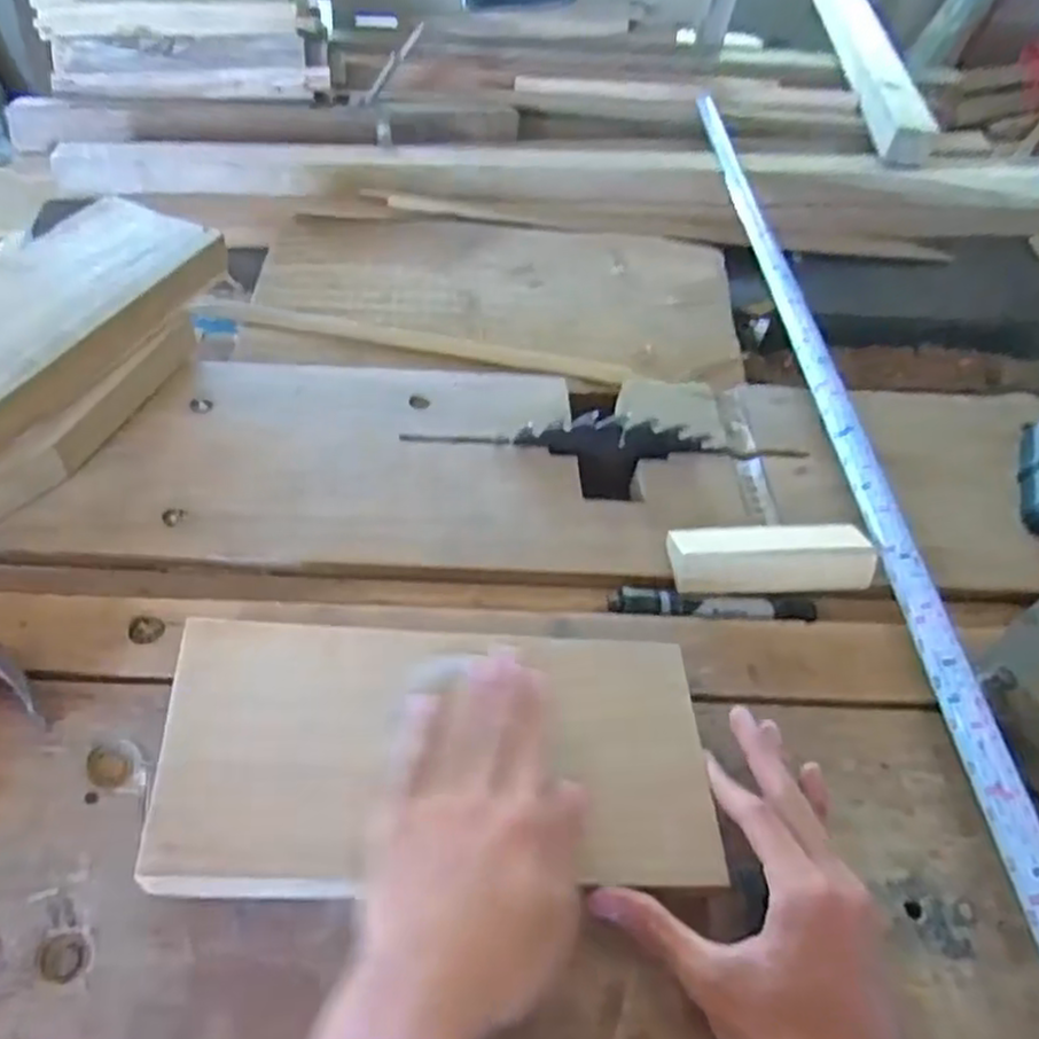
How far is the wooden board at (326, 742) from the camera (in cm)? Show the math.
Edge pixels: (156, 761), (705, 761)
Real span across the line of sight ~ 28.0 cm
Span in the image = 705 - 156 = 549 px
Focal length ~ 810 px
Distance from the camera = focal length * real span / span in the image = 810 * 28.0 / 549 = 41.3 cm
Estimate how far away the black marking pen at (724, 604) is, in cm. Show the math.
Edge pixels: (609, 599), (817, 611)
Real span across the line of sight ~ 13.6 cm
Span in the image = sqrt((817 - 609)**2 + (611 - 599)**2) = 208 px
Distance from the camera = focal length * real span / span in the image = 810 * 13.6 / 208 = 53.0 cm
